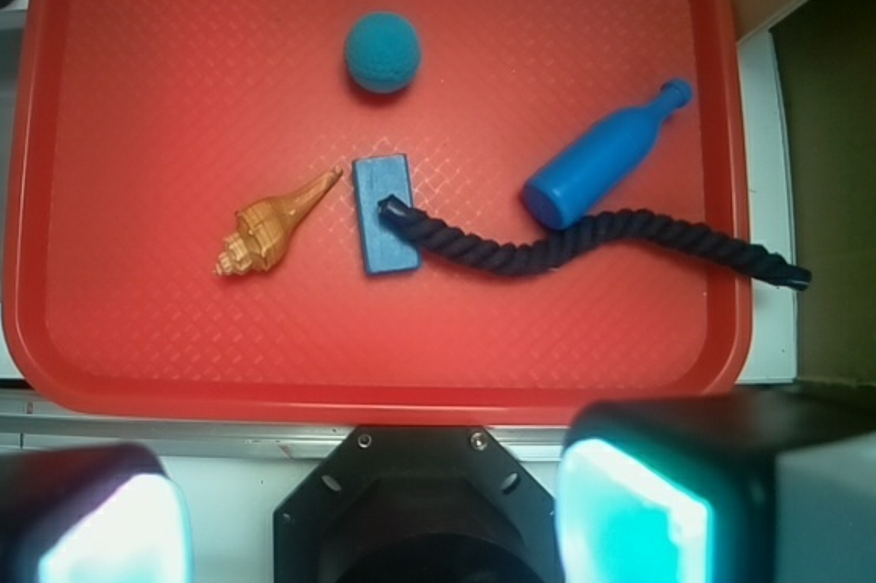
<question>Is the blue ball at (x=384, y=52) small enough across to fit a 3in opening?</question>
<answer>Yes</answer>
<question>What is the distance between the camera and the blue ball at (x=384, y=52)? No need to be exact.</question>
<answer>26cm</answer>
